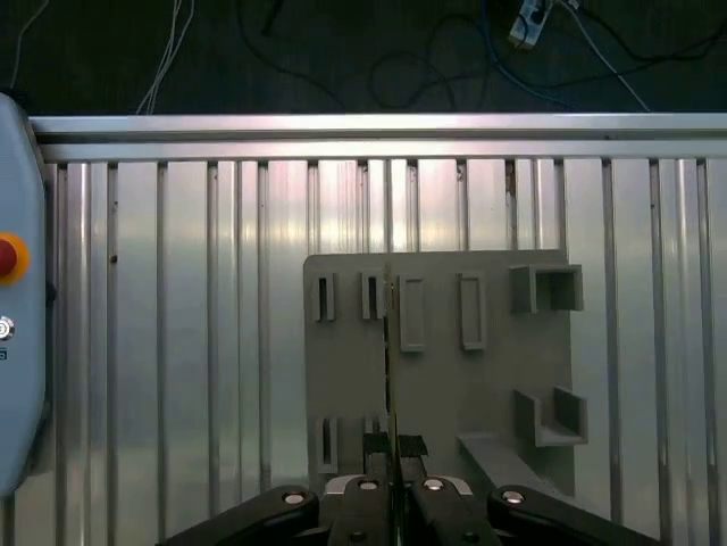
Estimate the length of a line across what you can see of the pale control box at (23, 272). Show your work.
Physical size ~ 26.7 cm
Edges: (23, 112), (23, 472)
Size in the image = 472 - 112 = 360 px
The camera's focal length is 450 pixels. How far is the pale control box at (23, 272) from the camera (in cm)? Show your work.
Depth = focal length * physical size / size in the image = 450 * 26.7 / 360 = 33.4 cm
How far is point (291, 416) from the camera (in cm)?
35.2
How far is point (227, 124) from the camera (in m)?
0.357
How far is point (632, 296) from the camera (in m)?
0.360
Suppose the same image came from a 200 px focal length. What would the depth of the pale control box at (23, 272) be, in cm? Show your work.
Depth = focal length * physical size / size in the image = 200 * 26.7 / 360 = 14.8 cm
